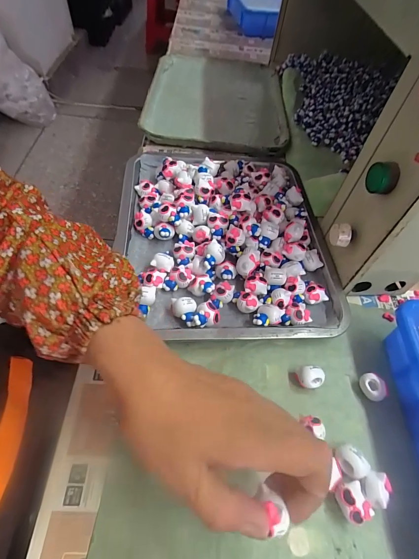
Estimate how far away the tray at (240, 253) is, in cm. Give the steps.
Edges: (113, 245), (326, 245)
True span: about 26.5 cm
Apparent span = 326 - 113 = 213 px
Focal length: about 310 px
Distance = focal length * true span / apparent span = 310 * 26.5 / 213 = 38.6 cm
